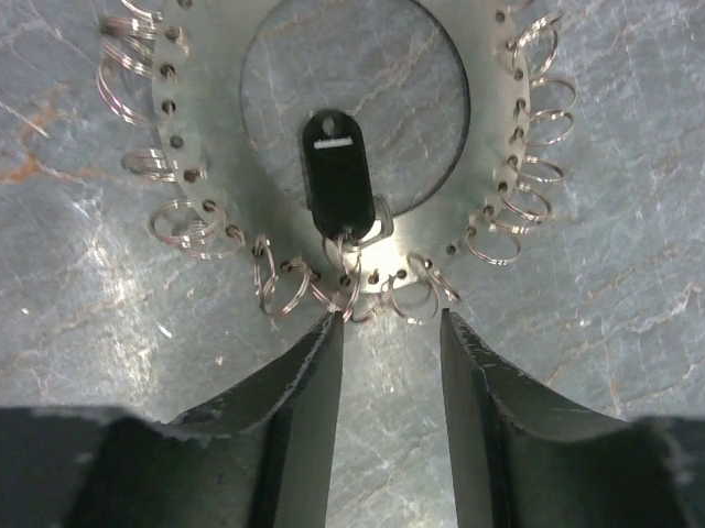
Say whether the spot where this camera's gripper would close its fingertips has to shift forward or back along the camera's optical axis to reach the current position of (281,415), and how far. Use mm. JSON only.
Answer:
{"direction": "back", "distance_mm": 72}

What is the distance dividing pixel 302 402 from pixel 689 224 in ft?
0.736

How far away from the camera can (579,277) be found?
20.9 centimetres

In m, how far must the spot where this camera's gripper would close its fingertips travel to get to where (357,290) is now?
0.041

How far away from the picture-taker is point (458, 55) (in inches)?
7.18

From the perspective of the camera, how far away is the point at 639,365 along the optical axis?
0.225m

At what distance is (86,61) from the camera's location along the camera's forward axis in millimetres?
157

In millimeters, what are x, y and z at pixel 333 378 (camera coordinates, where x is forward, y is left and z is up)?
(125, 5, -30)

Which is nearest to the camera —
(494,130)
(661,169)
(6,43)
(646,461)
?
(646,461)

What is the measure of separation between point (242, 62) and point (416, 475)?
179mm

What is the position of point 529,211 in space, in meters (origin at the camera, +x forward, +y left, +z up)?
(0.199, -0.076, 0.023)

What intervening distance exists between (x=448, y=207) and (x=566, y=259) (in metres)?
0.063

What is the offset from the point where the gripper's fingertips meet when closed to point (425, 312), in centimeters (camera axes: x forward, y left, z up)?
(4.7, -1.8, -0.1)

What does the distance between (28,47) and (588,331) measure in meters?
0.240

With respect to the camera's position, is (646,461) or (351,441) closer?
(646,461)

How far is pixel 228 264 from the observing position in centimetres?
17.6

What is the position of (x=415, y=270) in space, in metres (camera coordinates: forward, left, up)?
(0.191, -0.026, -0.002)

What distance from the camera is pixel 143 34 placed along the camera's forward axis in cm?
15.9

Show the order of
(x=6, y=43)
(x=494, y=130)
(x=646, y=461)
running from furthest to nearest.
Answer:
(x=494, y=130) → (x=6, y=43) → (x=646, y=461)

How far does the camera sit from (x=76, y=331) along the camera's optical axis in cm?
16.8

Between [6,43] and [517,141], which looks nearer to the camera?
[6,43]

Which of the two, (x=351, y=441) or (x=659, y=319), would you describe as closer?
(x=351, y=441)

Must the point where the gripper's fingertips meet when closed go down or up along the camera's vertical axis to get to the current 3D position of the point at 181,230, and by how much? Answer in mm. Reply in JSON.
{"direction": "up", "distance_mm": 31}

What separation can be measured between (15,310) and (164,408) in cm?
5.7

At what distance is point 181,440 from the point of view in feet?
0.134

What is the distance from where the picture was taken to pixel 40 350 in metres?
0.167

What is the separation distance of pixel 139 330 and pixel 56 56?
0.299 feet
